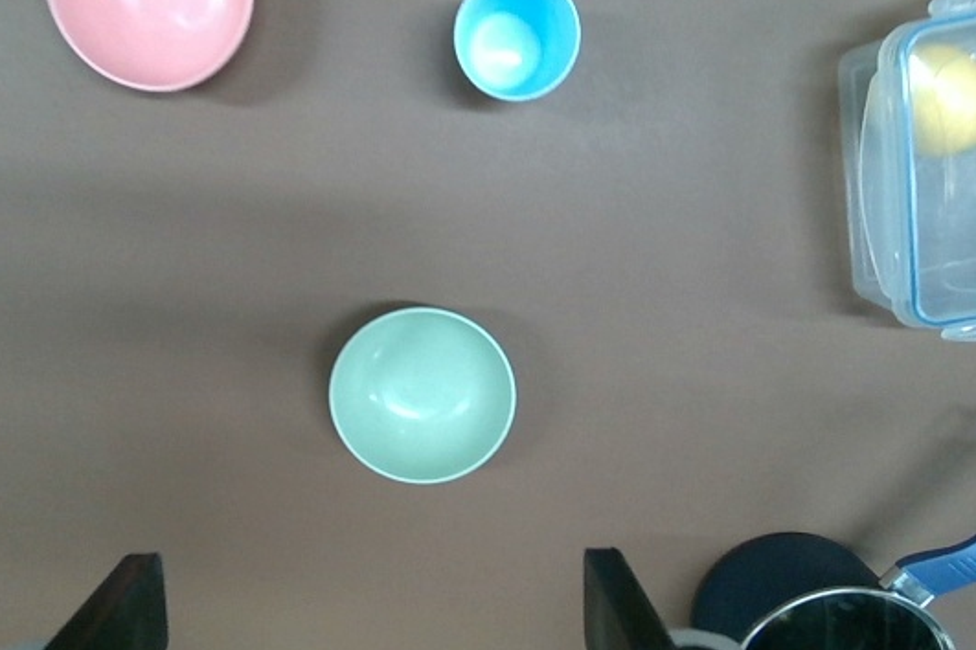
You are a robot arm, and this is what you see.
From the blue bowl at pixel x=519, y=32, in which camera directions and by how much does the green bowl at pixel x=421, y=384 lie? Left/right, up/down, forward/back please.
0.069 m to the left / 0.257 m down / 0.058 m forward
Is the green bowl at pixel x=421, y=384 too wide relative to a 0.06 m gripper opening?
yes
